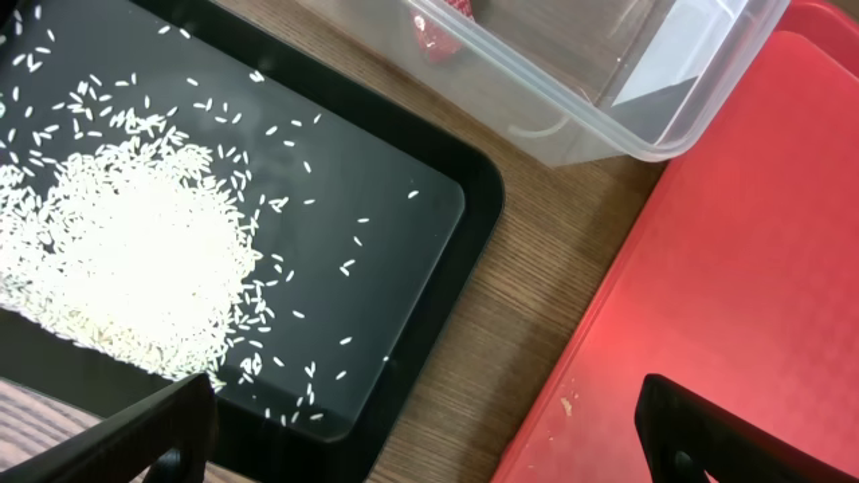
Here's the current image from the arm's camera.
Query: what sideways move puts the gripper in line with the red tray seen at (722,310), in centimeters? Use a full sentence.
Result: Taken left-right from the claw, the red tray seen at (722,310) is located 18.9 centimeters to the right.
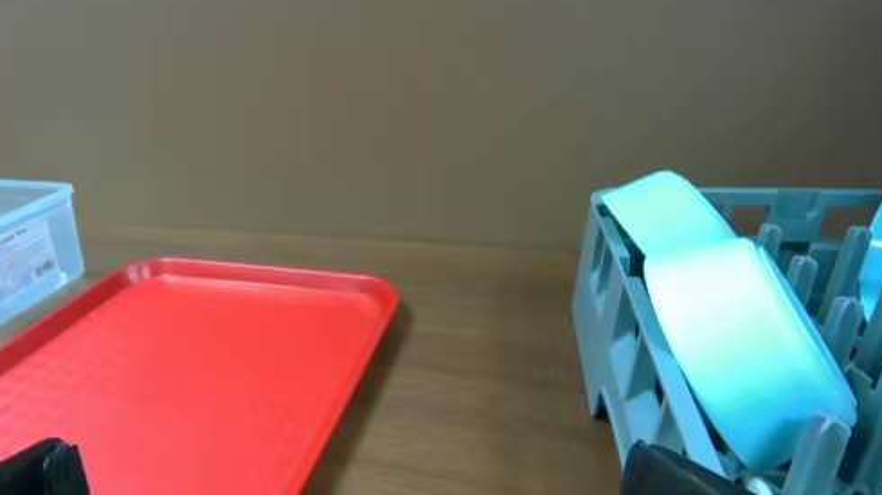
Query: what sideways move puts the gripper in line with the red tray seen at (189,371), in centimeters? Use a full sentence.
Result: Taken left-right from the claw, the red tray seen at (189,371) is located 12.9 centimeters to the left.
